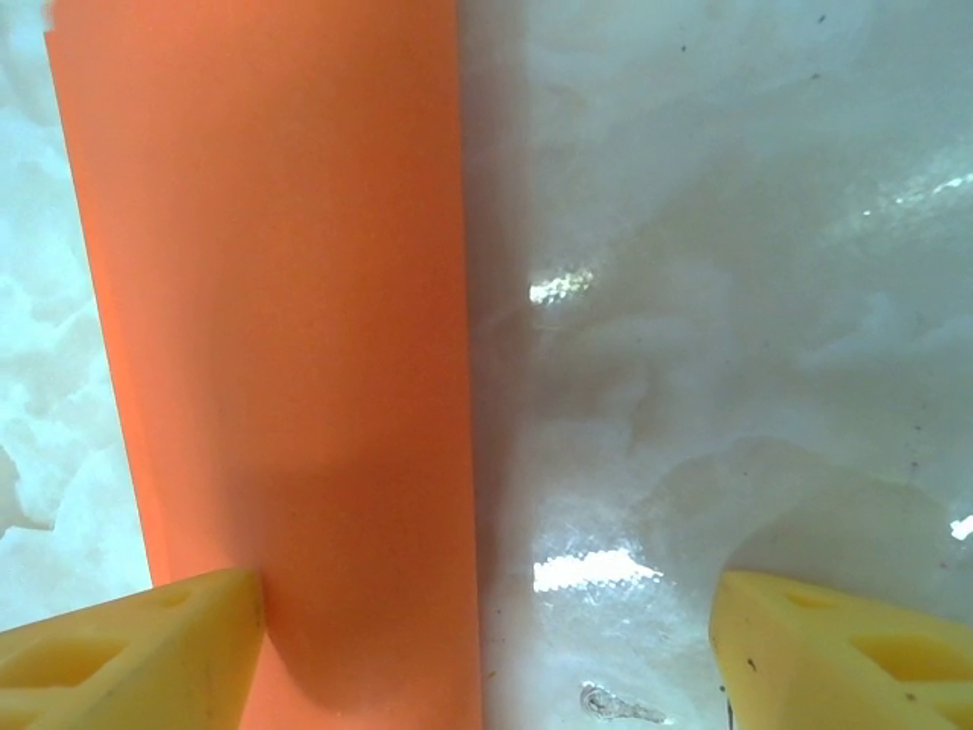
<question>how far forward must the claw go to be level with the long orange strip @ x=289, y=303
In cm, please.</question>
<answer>Approximately 1.1 centimeters.</answer>
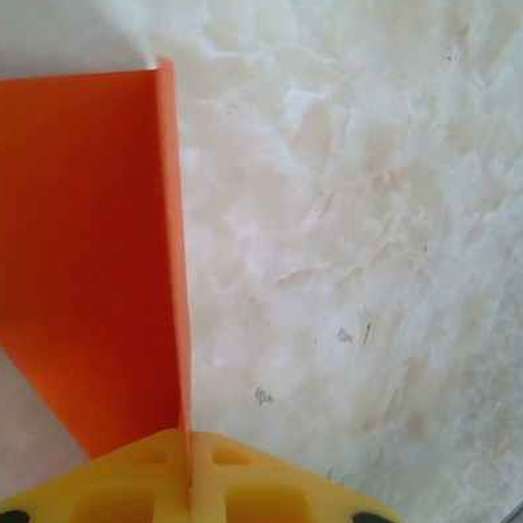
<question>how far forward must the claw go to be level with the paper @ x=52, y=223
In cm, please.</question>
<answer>Approximately 4.2 centimeters.</answer>
